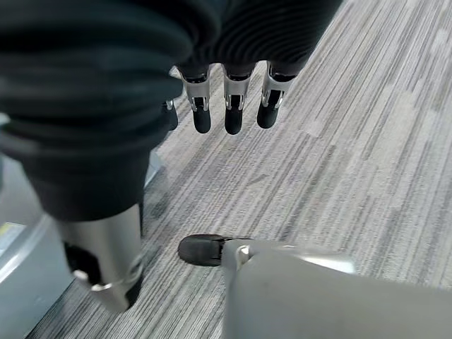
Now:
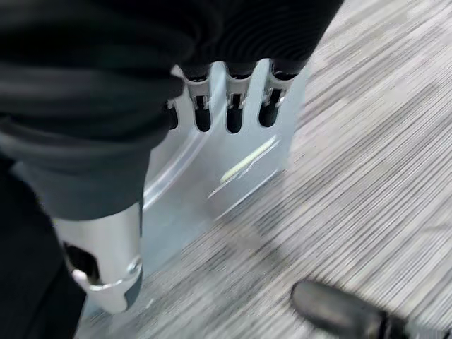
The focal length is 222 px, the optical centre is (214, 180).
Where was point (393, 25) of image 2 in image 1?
hidden
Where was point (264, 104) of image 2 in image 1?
on the gripper
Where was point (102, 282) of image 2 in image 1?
on the gripper
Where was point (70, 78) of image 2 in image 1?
on the gripper
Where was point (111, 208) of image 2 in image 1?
on the gripper
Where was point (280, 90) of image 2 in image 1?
on the gripper
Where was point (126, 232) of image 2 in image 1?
on the gripper
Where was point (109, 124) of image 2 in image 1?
on the gripper
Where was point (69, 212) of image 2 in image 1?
on the gripper
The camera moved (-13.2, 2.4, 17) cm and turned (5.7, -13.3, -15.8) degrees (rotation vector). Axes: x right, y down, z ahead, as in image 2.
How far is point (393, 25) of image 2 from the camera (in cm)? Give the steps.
In image 1: hidden, so can't triangulate
Depth by eye ≈ 58.6 cm
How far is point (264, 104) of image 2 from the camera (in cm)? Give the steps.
In image 1: it moves with the camera, so can't triangulate
Depth by eye ≈ 15.0 cm
